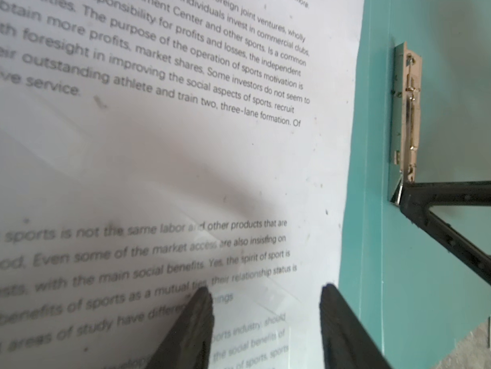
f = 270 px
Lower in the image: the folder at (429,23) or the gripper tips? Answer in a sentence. In the image, the gripper tips appear lower than the folder at (429,23).
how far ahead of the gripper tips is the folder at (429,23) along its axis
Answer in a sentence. Looking down the gripper's axis, the fingertips are behind the folder at (429,23) by 6.7 inches.
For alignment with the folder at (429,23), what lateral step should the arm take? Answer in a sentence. Lining my fingers up with the folder at (429,23) takes a sideways move of 5.3 inches right.
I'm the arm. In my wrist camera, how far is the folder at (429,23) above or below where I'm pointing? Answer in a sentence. For the arm to point straight at the folder at (429,23), its up/down shift in the gripper's own frame is 2.9 inches up.
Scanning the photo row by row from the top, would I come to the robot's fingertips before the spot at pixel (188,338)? Yes.
